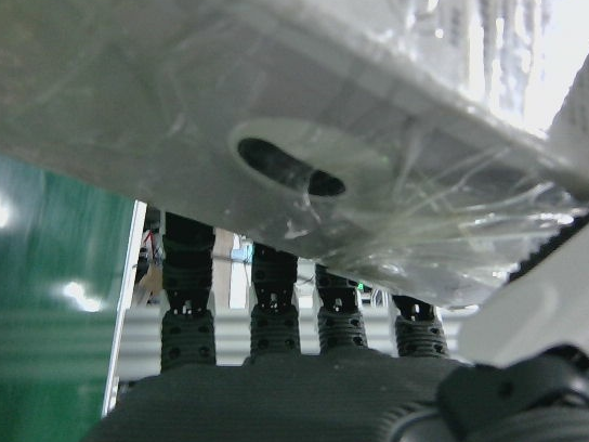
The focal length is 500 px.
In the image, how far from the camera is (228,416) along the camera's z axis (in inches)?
3.43

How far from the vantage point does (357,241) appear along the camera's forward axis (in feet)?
0.42

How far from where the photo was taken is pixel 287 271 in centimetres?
19.3

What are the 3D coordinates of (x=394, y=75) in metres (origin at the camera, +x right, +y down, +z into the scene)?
(0.016, -0.023, 0.078)

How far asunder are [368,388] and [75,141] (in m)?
0.08

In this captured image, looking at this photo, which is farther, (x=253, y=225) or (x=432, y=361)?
(x=253, y=225)

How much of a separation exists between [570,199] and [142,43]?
82mm

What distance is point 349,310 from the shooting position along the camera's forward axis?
197 mm

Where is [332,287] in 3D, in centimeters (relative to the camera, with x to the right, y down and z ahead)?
(1.5, 2.6, 19.9)

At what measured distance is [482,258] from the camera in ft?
0.40

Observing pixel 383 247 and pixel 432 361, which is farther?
pixel 383 247

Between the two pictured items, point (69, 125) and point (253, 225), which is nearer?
point (69, 125)

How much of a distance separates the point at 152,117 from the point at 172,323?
0.09 m

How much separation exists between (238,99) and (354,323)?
12.8 cm

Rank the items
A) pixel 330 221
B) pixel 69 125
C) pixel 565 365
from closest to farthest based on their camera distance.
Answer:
pixel 565 365, pixel 69 125, pixel 330 221

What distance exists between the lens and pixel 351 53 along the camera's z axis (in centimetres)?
7.6

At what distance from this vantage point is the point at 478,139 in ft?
0.29

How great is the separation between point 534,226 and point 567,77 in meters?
0.03

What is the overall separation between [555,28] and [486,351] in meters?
0.06

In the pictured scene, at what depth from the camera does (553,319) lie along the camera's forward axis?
0.264 feet

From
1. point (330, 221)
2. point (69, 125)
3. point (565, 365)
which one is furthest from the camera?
point (330, 221)

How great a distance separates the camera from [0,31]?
0.267ft

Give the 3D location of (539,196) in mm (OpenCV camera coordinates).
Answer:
(48, -5, 99)
